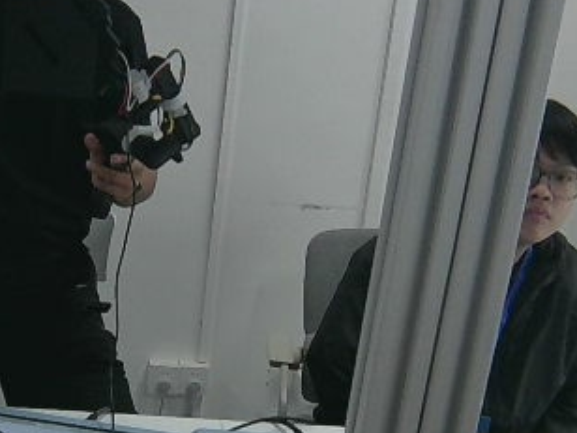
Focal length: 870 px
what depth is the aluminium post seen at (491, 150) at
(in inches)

17.0 in.

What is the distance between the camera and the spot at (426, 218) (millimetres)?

435 mm.

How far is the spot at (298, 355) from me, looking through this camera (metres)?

1.785 m.

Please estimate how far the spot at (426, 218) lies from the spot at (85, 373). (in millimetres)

1024 mm.

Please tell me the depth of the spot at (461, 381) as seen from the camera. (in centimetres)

45.8 cm.

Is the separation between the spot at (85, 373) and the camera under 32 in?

No.

